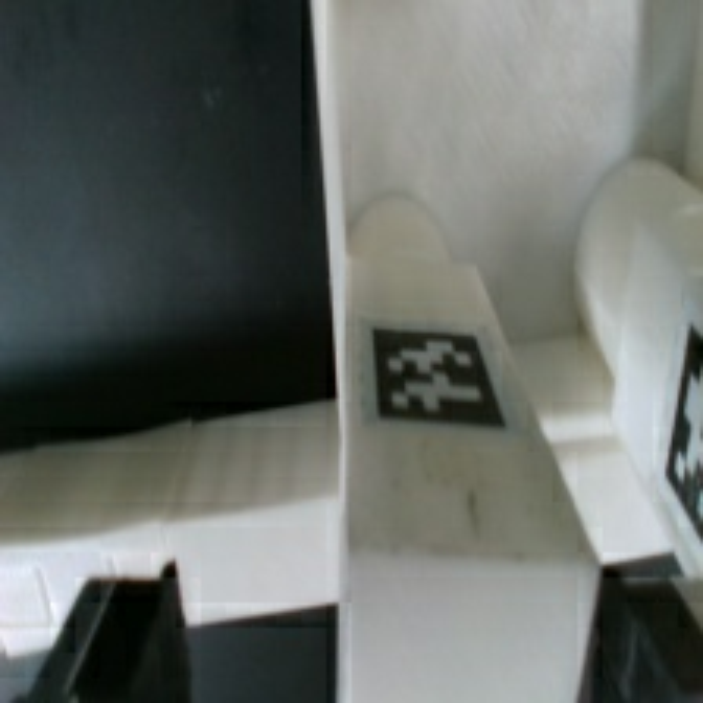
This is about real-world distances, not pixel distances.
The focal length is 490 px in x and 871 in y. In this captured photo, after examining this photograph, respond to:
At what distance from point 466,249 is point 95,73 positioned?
0.103 meters

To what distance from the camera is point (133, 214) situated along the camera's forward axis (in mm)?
139

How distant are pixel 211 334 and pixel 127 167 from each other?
34 millimetres

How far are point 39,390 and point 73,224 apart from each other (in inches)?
1.34

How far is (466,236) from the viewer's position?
141 millimetres

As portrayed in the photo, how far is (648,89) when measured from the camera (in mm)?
132

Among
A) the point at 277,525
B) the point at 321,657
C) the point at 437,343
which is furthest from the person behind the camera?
the point at 321,657

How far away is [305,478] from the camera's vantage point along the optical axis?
13.1cm

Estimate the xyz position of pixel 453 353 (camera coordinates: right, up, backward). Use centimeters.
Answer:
(1.8, -0.1, -9.3)

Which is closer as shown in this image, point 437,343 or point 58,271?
point 437,343

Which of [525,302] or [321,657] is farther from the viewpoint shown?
[321,657]

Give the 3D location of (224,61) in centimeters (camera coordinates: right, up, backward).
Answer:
(-3.4, 4.2, -12.9)

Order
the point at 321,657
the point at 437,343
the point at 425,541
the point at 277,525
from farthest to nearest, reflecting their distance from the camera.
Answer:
1. the point at 321,657
2. the point at 277,525
3. the point at 437,343
4. the point at 425,541

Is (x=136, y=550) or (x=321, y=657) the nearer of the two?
(x=136, y=550)

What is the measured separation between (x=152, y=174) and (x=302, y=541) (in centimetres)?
6.9

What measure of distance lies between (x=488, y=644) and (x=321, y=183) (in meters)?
0.092

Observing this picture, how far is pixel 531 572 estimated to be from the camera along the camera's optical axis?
61mm

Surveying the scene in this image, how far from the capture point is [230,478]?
0.443 feet

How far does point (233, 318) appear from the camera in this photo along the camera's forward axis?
0.147m

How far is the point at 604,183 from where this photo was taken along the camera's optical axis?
13.7 cm

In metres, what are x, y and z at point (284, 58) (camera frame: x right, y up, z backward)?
(-0.019, 0.042, -0.130)

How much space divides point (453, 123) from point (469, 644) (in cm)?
8.9

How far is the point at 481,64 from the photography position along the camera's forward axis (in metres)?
0.129
